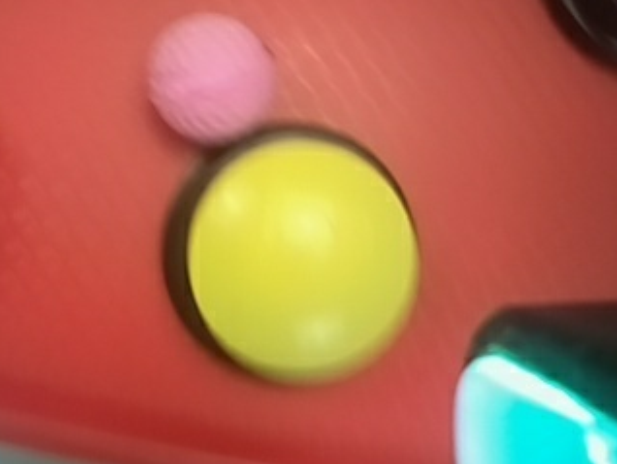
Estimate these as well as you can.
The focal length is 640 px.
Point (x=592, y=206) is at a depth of 26cm.
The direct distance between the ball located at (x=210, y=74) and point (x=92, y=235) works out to 7cm.
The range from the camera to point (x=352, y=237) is 21cm.
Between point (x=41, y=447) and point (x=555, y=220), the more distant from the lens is point (x=555, y=220).
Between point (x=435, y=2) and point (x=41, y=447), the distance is 22cm.
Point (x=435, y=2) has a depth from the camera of 25cm.
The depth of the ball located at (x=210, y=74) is 21cm.
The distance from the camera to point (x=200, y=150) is 23cm.
